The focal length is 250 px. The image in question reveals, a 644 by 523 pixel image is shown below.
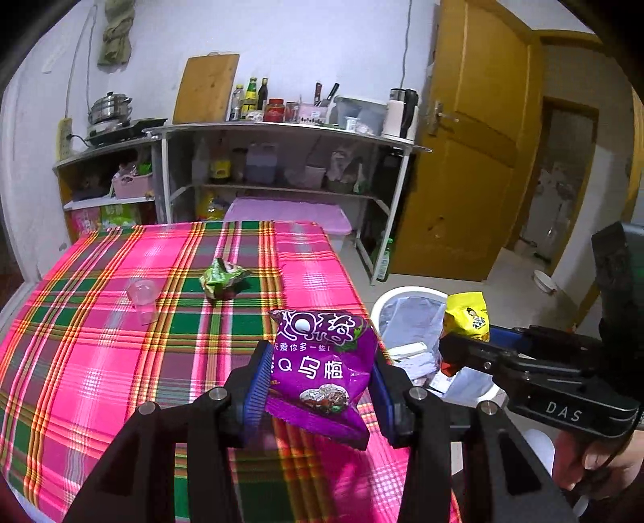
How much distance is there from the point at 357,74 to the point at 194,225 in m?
1.247

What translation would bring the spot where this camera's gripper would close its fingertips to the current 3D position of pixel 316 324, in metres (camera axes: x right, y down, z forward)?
(-0.001, -0.017, -0.032)

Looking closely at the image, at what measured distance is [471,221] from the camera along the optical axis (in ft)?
3.988

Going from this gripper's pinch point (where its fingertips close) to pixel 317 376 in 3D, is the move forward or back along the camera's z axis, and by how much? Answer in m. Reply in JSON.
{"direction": "back", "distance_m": 0.033}

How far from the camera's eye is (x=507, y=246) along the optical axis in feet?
7.373

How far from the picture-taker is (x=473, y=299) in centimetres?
15.2

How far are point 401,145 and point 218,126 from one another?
0.726 metres

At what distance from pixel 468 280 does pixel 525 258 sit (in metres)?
1.644

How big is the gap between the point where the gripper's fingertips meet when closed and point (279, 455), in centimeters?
11.3

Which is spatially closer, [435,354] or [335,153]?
[435,354]

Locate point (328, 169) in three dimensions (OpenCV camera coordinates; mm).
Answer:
(48, -576, 1191)

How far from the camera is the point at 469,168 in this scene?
1027mm

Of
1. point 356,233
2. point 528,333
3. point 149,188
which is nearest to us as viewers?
point 528,333

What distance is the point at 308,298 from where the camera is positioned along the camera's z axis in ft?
1.072

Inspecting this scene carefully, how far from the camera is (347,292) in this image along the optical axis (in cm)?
34.9

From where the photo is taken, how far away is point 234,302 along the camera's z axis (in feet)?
0.982

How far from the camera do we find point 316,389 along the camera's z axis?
0.313 feet

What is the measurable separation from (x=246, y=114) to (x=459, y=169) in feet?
3.663

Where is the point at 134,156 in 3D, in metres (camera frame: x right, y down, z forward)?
(-0.847, -0.572, 0.788)

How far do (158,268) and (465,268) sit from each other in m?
1.609

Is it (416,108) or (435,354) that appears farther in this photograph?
(416,108)

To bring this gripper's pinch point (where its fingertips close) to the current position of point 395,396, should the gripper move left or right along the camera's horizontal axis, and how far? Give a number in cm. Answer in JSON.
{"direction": "right", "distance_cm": 2.7}

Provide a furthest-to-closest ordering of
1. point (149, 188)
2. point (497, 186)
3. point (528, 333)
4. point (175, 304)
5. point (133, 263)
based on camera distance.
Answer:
point (497, 186)
point (149, 188)
point (133, 263)
point (175, 304)
point (528, 333)

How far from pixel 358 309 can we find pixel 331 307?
36 millimetres

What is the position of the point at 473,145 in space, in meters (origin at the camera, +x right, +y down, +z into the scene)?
(0.792, -0.697, 0.947)

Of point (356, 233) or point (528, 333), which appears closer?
point (528, 333)

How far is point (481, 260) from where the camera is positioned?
1.388m
